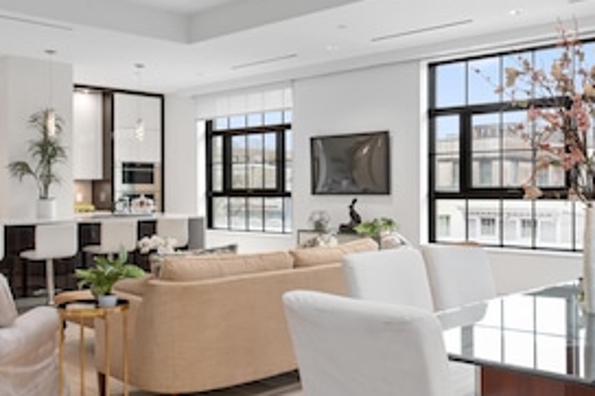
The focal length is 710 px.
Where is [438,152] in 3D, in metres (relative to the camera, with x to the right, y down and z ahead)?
(1.50, -0.48, 7.36)

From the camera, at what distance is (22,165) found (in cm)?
803

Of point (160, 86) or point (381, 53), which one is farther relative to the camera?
point (160, 86)

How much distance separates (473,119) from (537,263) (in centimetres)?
161

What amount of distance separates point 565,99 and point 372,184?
517cm

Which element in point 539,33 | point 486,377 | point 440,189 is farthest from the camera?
point 440,189

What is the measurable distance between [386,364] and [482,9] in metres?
4.72

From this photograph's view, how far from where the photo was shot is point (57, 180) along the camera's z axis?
8.26 metres

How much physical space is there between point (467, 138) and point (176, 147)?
4993 mm

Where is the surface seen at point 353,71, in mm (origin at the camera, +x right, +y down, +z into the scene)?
(653, -1430, 7987)

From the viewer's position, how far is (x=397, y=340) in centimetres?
151

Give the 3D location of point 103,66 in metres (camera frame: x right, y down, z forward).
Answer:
(-2.20, -1.53, 8.60)

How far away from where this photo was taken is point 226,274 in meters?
3.97

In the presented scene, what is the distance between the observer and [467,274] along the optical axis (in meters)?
3.50

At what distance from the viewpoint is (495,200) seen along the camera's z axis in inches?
269

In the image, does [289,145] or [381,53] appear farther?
[289,145]

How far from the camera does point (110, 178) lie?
33.6 feet

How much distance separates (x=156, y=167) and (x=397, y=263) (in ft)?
26.9

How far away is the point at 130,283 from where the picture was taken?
4096mm

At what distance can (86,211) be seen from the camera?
389 inches

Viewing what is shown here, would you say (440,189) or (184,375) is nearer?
(184,375)

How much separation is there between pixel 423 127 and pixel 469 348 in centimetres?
537

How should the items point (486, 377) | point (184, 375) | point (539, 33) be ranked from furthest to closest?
point (539, 33), point (184, 375), point (486, 377)
